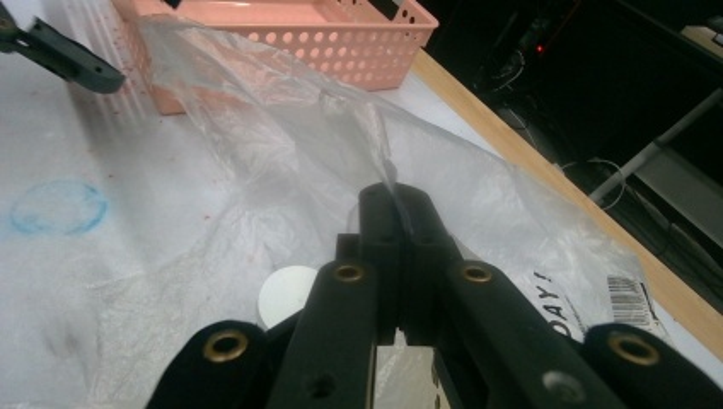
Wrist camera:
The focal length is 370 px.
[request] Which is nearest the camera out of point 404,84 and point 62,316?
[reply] point 62,316
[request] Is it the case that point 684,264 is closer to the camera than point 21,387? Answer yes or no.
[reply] No.
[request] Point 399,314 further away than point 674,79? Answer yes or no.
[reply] No.
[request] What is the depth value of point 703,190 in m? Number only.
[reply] 1.27
